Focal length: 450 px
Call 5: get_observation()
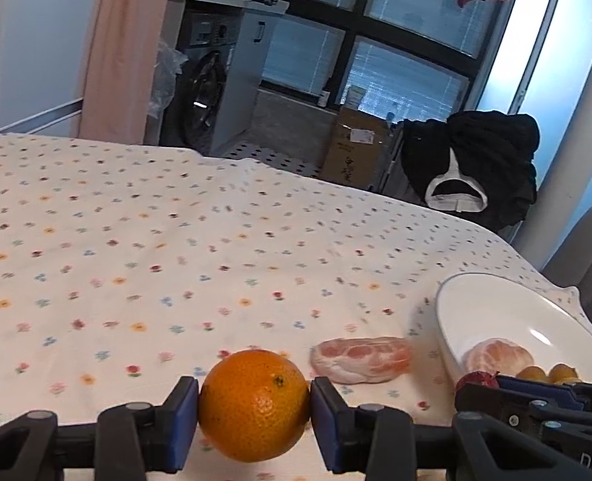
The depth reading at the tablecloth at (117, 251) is 30cm.
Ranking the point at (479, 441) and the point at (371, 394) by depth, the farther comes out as the point at (371, 394).
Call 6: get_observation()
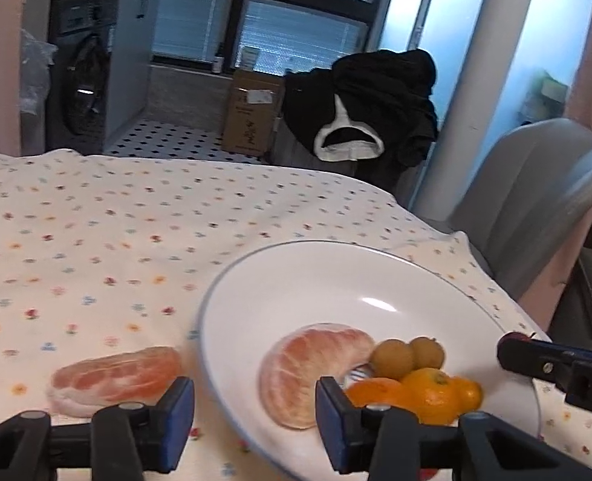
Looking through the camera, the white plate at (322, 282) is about 30cm away.
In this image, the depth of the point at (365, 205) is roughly 49cm.
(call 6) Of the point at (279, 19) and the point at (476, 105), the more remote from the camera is the point at (279, 19).
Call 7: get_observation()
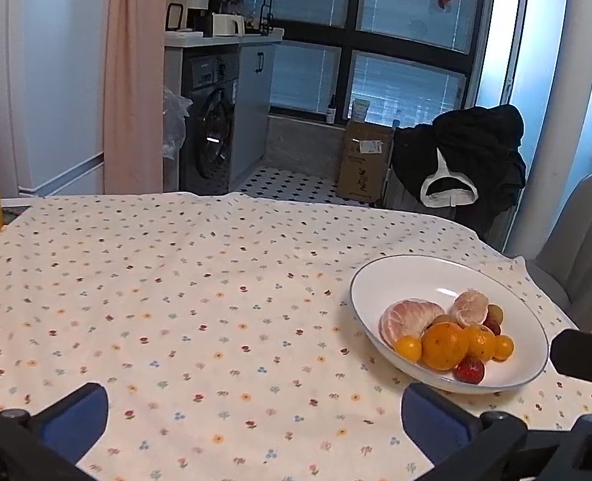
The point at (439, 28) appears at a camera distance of 254cm.
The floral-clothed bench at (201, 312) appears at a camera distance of 42cm.
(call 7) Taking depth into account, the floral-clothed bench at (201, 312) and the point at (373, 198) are 233cm apart.
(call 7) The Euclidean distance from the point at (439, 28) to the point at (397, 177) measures 173cm.
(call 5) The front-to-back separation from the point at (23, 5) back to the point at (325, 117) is 200cm.
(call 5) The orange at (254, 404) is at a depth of 13cm.
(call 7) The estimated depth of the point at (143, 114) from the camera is 130cm.
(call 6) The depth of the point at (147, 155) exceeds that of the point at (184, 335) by 193cm.
